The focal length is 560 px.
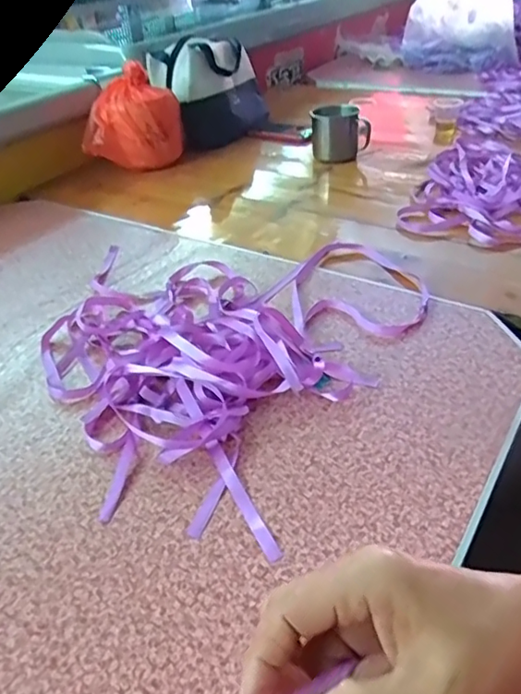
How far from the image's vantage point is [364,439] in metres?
0.44

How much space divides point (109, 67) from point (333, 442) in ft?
3.10

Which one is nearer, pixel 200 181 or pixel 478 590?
pixel 478 590

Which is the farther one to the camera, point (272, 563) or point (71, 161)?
point (71, 161)

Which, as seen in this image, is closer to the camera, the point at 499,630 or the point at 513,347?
the point at 499,630

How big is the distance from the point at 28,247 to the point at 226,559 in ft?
1.85

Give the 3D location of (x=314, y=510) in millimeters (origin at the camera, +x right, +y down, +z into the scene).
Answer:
(38, 116, 395)

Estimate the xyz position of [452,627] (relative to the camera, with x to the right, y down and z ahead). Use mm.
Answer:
(73, 106, 211)

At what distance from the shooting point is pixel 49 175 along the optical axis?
1.00 metres

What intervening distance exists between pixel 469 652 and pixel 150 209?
2.589 ft

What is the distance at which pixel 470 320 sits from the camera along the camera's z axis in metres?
0.56

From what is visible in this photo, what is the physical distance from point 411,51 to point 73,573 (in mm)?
1484

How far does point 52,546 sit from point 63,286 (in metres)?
0.37

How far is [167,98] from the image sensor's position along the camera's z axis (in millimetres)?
947

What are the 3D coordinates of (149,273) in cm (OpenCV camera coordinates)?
(-13.7, -9.0, 68.4)

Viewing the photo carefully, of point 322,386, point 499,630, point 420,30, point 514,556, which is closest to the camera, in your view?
point 499,630

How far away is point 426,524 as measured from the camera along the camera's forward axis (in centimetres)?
37.9

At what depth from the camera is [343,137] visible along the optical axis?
0.93 meters

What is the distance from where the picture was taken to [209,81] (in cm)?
102.1

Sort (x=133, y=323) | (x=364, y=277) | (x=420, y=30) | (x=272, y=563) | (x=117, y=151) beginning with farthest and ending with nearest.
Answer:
(x=420, y=30) → (x=117, y=151) → (x=364, y=277) → (x=133, y=323) → (x=272, y=563)

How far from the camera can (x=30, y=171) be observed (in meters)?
0.98

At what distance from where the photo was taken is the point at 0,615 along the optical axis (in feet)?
1.14

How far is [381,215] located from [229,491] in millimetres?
507
